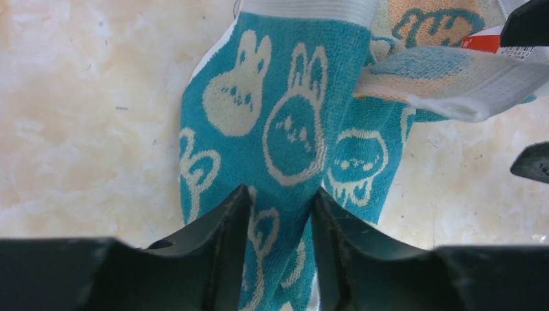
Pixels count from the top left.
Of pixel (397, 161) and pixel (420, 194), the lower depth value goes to pixel (397, 161).
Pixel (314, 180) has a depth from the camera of 12 cm.
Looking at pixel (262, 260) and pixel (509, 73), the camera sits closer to pixel (509, 73).
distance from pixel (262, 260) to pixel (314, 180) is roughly 5 cm
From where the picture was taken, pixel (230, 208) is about 11 cm away.
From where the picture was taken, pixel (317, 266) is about 12 cm away.
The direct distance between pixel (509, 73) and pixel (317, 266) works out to 10 cm.
